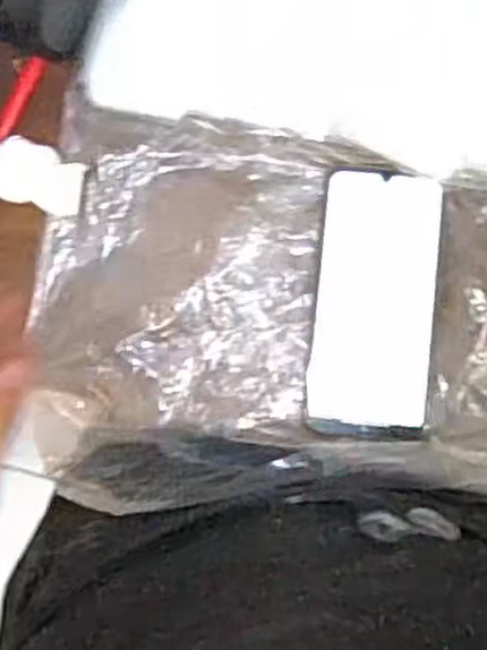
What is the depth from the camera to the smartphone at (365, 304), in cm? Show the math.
Edges: (382, 172), (360, 435)
Actual size parallel to the image plane ≈ 16.9 cm
Apparent size = √((382 - 360)² + (435 - 172)²) = 264 px
Focal length ≈ 860 px
Distance = focal length · actual size / apparent size = 860 · 16.9 / 264 = 55.1 cm
